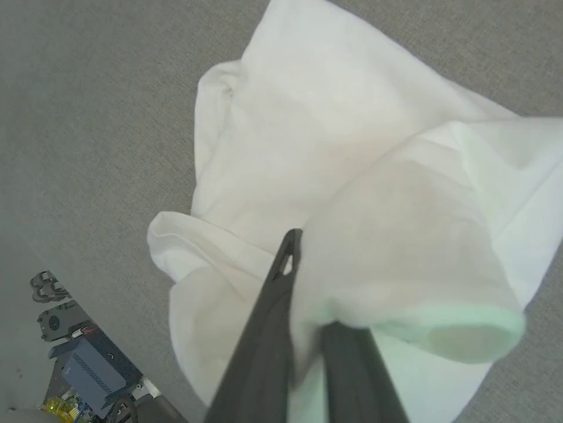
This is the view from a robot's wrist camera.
**Is the spot at (517, 232) or is the spot at (17, 69) the farther one from the camera?**
spot at (17, 69)

**Checking: how far is the spot at (46, 171) from my camera right now? Give it in centimeters. No need to be exact. Just the number.**
23

**How much distance lies between the spot at (394, 34) and the spot at (17, 69), point to point? Give it in centimeters. No need to be exact. Just the number.**
30

**Say the depth of the spot at (128, 22). Give it in centimeters. No need to be exact. Just the number.**
21

**Is the spot at (394, 34) nearer the camera than the spot at (552, 211) is?**
No.

**I want to know how far the spot at (269, 126) is from the camera. Give it in centimeters. No need to be exact. Just the number.**
18

